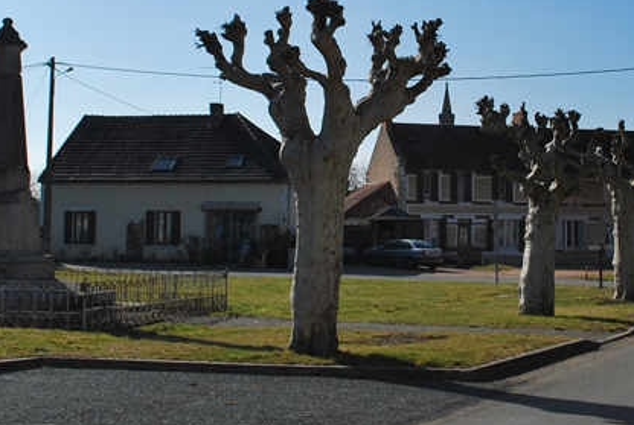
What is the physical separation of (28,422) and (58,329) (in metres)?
7.78

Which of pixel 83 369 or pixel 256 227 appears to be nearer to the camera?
pixel 83 369

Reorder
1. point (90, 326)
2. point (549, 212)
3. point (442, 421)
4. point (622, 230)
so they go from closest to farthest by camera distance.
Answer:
point (442, 421) < point (90, 326) < point (549, 212) < point (622, 230)

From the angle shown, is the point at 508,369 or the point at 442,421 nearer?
the point at 442,421

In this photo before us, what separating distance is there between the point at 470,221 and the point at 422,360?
48.3 meters

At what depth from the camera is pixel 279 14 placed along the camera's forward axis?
48.4ft

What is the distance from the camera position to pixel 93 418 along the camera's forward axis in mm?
10341

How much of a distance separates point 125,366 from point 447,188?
161ft

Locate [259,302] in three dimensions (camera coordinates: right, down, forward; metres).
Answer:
(-1.27, 1.99, 24.84)

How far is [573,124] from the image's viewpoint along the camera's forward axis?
81.9 ft

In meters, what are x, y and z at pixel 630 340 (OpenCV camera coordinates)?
(5.40, 2.19, 18.84)

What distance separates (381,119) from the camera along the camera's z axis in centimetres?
1509

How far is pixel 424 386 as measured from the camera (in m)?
12.7

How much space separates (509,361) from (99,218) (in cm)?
4068

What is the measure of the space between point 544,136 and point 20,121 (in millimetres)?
12156

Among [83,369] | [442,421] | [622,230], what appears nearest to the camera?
[442,421]

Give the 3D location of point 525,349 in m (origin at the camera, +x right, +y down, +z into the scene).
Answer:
(2.95, 1.92, 15.53)

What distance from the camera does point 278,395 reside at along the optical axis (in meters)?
11.8

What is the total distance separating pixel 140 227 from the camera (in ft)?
170

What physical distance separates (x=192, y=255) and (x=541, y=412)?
132 feet

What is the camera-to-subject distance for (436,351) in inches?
597

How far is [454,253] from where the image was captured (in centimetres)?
5811

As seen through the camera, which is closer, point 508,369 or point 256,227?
point 508,369
